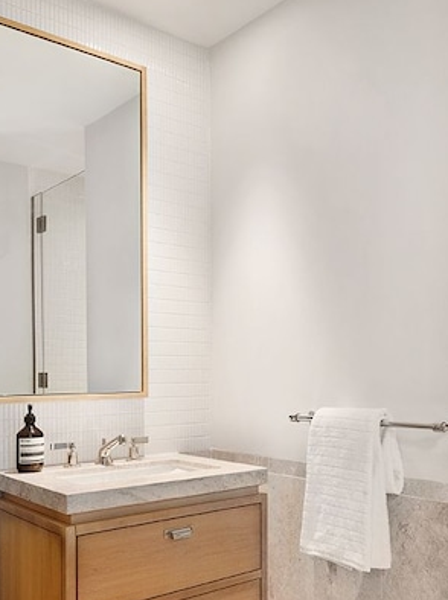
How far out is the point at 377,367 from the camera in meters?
2.10

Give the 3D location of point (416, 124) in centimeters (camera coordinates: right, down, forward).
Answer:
(56, -50, 204)

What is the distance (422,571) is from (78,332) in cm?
139

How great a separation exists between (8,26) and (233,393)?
143 centimetres

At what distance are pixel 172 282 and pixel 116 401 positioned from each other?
503mm

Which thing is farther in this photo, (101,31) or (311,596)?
(101,31)

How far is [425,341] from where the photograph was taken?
6.39ft

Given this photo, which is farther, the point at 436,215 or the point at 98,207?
the point at 98,207

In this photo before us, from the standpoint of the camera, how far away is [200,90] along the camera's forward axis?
2934 mm

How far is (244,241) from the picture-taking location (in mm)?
2704

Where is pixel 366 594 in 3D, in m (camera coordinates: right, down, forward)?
(0.43, 0.90, 2.06)

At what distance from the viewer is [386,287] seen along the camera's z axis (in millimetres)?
2091

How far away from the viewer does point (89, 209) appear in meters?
2.61

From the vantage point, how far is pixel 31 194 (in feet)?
8.16

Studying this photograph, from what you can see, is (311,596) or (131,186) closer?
(311,596)

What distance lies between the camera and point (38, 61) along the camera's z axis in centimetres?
255

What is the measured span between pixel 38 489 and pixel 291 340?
37.2 inches

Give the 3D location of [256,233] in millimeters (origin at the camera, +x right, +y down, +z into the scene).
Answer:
(128, -235, 2643)

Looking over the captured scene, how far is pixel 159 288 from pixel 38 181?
553mm

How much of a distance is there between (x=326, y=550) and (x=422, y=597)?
1.02 feet

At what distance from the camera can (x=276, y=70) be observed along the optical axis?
260 centimetres
